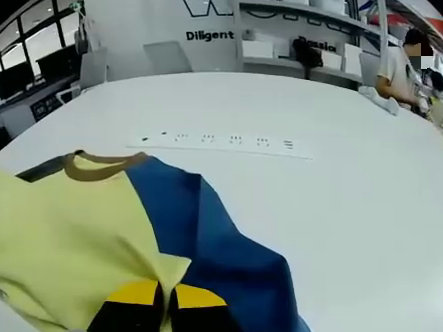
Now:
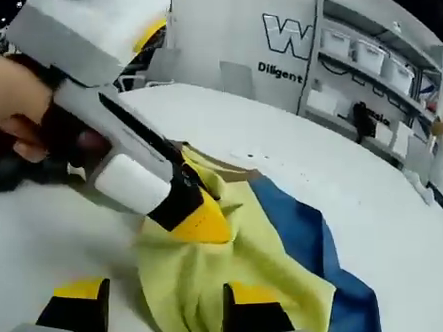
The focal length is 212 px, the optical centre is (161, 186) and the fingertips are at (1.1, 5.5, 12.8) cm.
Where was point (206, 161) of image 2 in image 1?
[92, 164]
